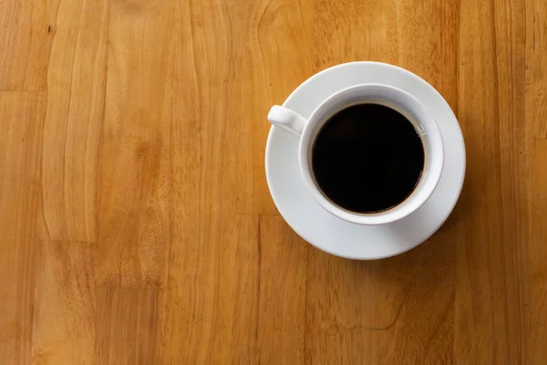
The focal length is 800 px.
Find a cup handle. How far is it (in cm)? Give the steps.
Pixel: (287, 119)
Edge pixels: (270, 110), (303, 128)
Apparent size = sqrt((303 - 270)**2 + (128 - 110)**2) = 38 px
Actual size ~ 2.4 cm
Distance from the camera = focal length * actual size / apparent size = 800 * 2.4 / 38 = 50.5 cm
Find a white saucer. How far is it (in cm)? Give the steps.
Pixel: (332, 224)
Edge pixels: (319, 248), (412, 73)
Apparent size = sqrt((412 - 319)**2 + (248 - 73)**2) = 198 px
Actual size ~ 13.8 cm
Distance from the camera = focal length * actual size / apparent size = 800 * 13.8 / 198 = 55.8 cm
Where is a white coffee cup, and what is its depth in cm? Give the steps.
Pixel: (345, 102)
Edge pixels: (270, 111), (441, 170)
Apparent size = sqrt((441 - 270)**2 + (170 - 111)**2) = 181 px
Actual size ~ 11.8 cm
Distance from the camera = focal length * actual size / apparent size = 800 * 11.8 / 181 = 52.2 cm
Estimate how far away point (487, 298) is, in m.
0.589
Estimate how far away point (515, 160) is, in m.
0.590
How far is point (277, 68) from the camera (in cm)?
60.9
